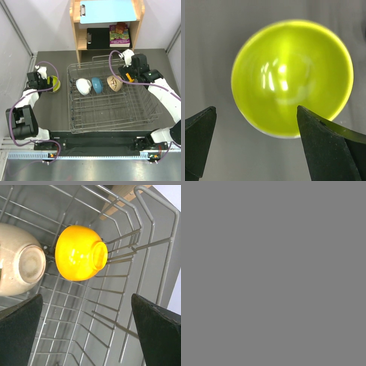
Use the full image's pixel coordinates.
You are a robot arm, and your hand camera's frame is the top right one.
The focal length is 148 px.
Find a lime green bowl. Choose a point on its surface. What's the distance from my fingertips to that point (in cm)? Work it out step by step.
Where the fingertips would meet: at (255, 109), depth ≈ 14.9 cm
Lime green bowl: at (292, 77), depth ≈ 17.7 cm
Ahead = object depth - fingertip depth = 17.7 - 14.9 = 2.8 cm
Right of the fingertips ≈ 4.4 cm
Down from the fingertips ≈ -3.5 cm
Total distance = √(ahead² + right² + down²) = √(2.8² + 4.4² + (-3.5)²) = 6.3 cm
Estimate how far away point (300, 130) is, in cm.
13.6
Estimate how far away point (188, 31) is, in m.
0.223
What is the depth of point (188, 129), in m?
0.090
